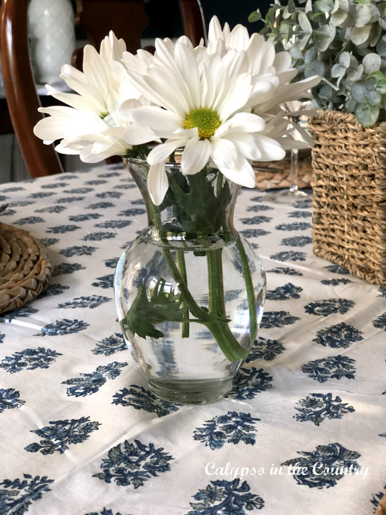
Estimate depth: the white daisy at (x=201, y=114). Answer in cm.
62.3 cm or so.
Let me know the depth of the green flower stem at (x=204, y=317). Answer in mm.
The camera is 680 mm from the green flower stem at (x=204, y=317).
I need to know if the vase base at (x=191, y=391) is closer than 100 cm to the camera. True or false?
true
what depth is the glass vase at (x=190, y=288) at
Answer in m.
Roughly 0.678 m from the viewpoint.
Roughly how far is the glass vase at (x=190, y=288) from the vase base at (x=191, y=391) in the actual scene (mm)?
It's about 86 mm.
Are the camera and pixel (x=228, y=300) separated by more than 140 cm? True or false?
false
